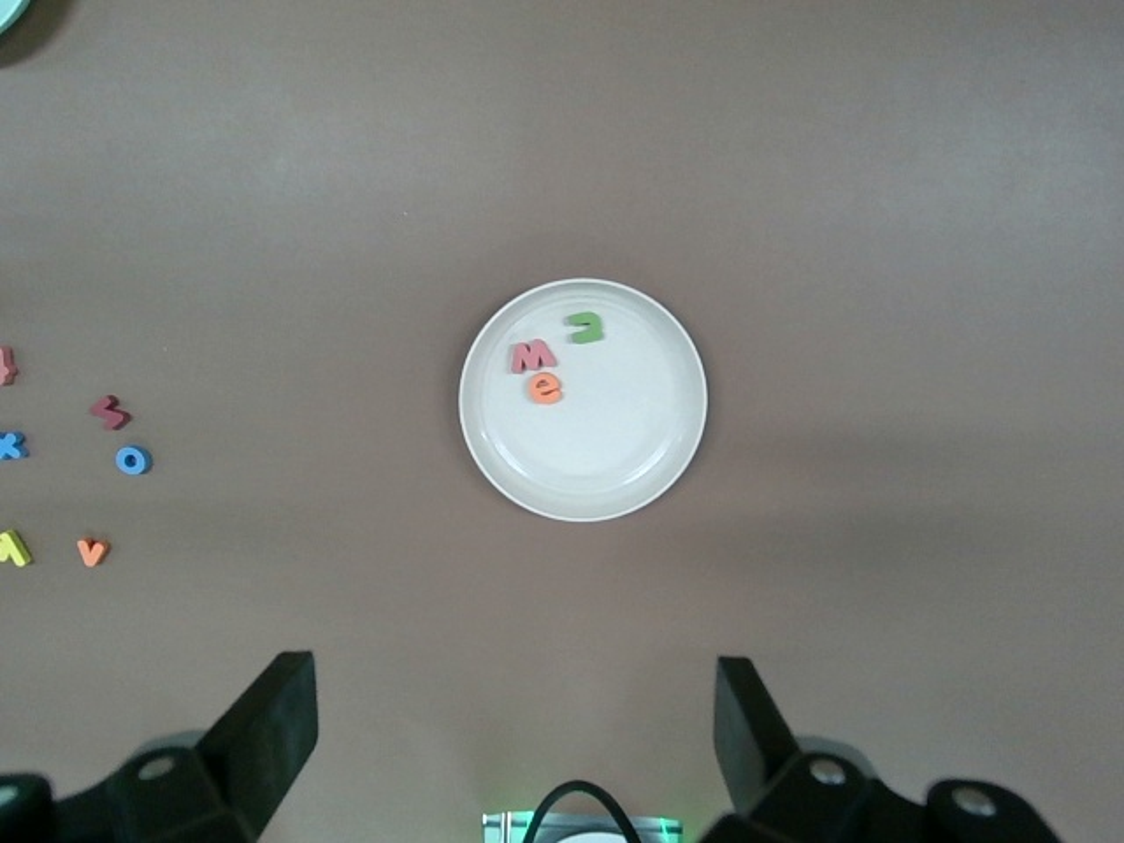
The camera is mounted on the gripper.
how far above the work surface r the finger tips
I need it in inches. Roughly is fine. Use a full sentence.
The tool tip's height over the work surface is 16 inches.
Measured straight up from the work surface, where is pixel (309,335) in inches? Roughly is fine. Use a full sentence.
Relative to the work surface, the height of pixel (309,335) is 0 inches.
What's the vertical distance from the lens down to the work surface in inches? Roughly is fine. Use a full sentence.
The lens's height over the work surface is 22 inches.
